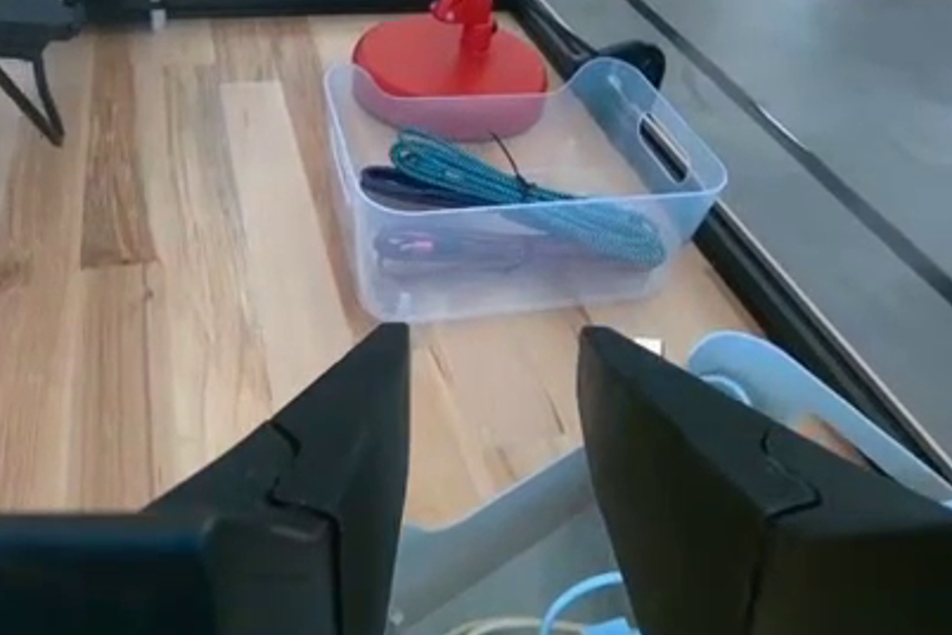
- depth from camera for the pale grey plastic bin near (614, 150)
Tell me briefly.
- 19.1 inches.
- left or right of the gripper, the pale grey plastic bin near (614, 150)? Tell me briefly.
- Right!
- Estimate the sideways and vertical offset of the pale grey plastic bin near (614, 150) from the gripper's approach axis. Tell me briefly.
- Shift 4.3 inches to the right and 2.8 inches down.
